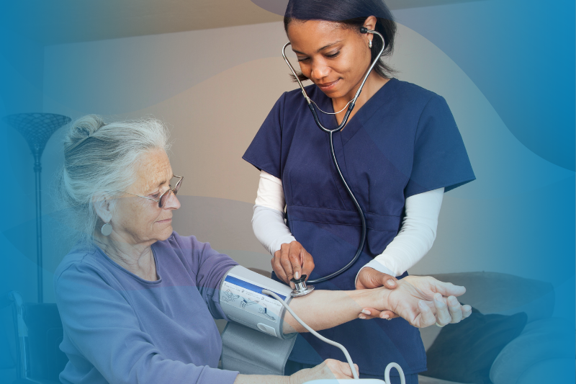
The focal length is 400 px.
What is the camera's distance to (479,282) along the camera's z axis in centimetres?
55

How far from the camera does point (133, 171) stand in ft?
2.20

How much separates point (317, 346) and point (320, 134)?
0.40 metres

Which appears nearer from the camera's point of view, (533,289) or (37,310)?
(533,289)

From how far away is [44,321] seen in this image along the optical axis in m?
0.70

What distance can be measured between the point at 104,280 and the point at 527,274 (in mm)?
630

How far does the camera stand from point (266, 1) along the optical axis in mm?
664

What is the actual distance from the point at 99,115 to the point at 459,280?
62 cm

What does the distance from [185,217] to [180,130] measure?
16cm

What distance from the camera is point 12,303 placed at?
665 millimetres

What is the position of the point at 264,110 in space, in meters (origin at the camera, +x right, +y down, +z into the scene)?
(-0.05, -0.17, 0.85)

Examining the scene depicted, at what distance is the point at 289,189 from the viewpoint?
78 cm

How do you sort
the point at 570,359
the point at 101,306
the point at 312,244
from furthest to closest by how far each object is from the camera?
the point at 312,244
the point at 101,306
the point at 570,359

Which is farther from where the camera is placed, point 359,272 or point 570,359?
point 359,272

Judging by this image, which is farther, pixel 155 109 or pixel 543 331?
pixel 155 109

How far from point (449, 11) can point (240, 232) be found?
51 cm

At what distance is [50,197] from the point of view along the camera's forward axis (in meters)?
0.65

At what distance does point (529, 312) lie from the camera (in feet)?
1.68

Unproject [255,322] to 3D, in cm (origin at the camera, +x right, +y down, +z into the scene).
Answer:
(-6, 24, 74)

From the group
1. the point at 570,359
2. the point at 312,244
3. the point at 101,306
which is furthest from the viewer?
the point at 312,244

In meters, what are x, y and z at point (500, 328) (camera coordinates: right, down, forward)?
(0.29, 0.19, 0.56)

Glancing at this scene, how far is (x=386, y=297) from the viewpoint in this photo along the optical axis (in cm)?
62

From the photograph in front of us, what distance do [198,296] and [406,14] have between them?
0.64m
